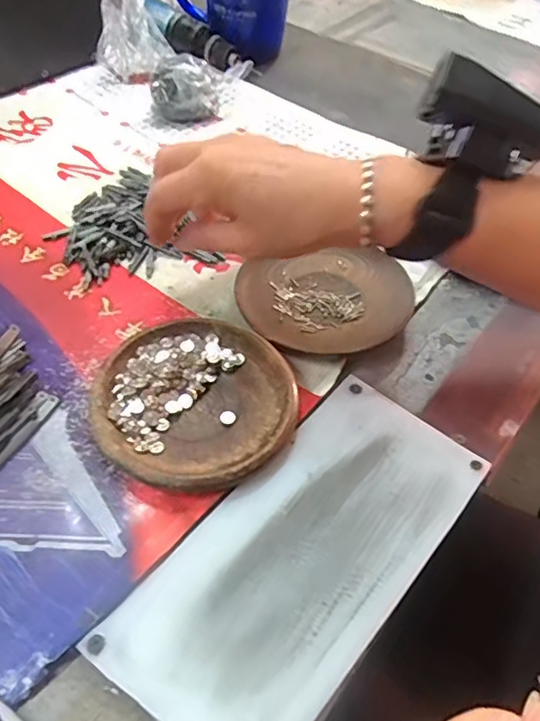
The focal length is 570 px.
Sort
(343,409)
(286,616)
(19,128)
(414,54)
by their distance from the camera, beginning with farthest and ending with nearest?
(414,54) → (19,128) → (343,409) → (286,616)

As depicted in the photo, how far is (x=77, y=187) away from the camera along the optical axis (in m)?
0.466

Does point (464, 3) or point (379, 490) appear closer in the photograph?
point (379, 490)

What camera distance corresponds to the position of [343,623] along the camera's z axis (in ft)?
0.828

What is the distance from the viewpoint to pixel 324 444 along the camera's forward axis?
1.020ft

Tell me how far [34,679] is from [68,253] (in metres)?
0.276

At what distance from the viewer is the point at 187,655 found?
0.239 metres

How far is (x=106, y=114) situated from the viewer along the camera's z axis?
1.797ft

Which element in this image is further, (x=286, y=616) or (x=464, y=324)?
(x=464, y=324)

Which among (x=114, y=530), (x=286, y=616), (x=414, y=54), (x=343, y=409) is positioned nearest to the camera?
(x=286, y=616)

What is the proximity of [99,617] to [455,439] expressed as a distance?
8.07 inches

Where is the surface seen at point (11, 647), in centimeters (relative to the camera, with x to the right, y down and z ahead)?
(-11.2, 12.5, 24.6)

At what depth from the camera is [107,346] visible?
1.186 feet

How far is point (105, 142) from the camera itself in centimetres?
51.5

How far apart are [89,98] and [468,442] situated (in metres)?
0.487

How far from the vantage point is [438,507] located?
28.9cm

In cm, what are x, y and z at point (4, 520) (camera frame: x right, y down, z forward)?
(-13.3, 8.0, 28.3)

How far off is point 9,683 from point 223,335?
205 mm

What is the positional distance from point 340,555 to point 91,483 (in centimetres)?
13.4

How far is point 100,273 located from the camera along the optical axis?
397 millimetres

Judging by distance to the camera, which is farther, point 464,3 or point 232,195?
point 464,3

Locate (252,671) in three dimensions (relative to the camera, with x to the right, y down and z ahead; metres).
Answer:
(-0.007, 0.129, 0.236)

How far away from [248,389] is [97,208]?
0.210 m
